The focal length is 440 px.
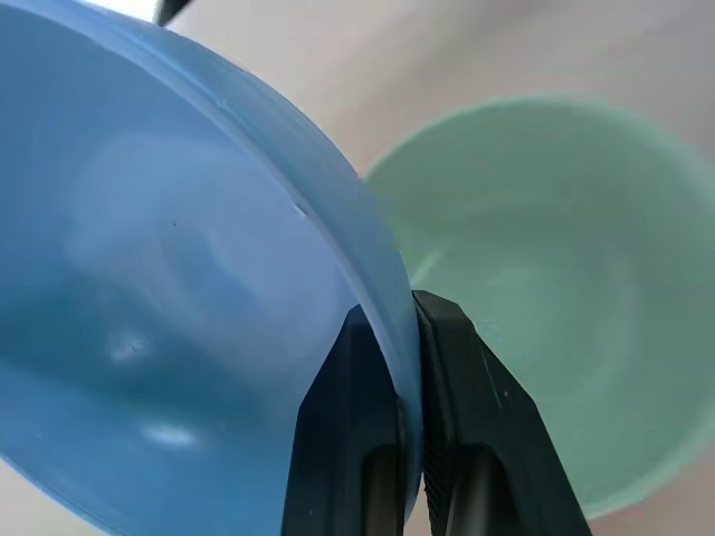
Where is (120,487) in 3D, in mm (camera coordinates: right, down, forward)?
(-76, 70, 139)

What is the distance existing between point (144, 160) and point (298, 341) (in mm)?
66

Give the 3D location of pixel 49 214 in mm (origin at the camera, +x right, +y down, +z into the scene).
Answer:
(-92, -17, 131)

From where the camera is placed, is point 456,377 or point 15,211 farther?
point 15,211

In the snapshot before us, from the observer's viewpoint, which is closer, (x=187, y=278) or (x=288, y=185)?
(x=288, y=185)

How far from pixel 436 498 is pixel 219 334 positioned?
3.89 inches

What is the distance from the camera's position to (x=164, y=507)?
0.136 meters

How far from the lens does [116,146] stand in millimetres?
114

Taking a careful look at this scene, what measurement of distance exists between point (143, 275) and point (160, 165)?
0.146 feet

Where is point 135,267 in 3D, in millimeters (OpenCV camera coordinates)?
(-73, -1, 143)

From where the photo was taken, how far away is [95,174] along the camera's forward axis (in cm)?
12.2

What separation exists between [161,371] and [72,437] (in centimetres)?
3.4

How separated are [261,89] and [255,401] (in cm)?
10.4

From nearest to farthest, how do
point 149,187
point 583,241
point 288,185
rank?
point 288,185, point 149,187, point 583,241

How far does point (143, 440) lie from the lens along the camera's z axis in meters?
0.148

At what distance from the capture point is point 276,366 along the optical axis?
139mm

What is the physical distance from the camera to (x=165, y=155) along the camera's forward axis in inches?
4.45

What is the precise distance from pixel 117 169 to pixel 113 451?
0.305ft

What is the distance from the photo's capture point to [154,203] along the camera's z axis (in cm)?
12.7

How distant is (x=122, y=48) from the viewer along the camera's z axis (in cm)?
5.3

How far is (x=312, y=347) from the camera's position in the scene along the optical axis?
130mm

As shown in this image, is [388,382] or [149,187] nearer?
[388,382]

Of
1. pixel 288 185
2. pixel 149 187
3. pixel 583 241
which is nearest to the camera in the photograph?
pixel 288 185
